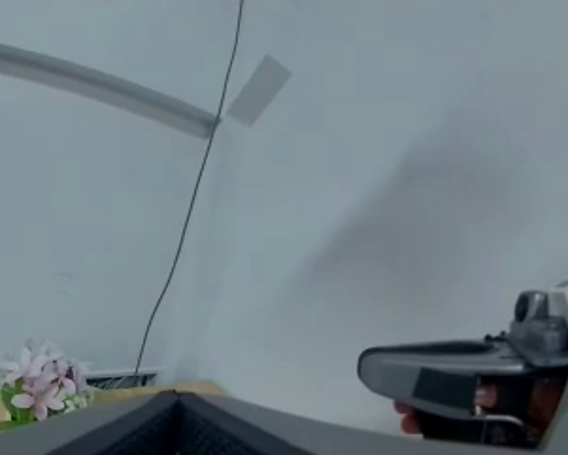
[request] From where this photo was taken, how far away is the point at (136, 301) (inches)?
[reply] 27.4 in
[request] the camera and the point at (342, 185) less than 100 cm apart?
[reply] Yes
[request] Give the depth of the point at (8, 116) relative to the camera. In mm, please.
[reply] 403 mm
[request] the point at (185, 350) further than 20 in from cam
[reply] Yes
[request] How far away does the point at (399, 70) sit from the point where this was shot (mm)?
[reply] 606 mm
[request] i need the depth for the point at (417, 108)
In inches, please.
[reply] 22.7 in
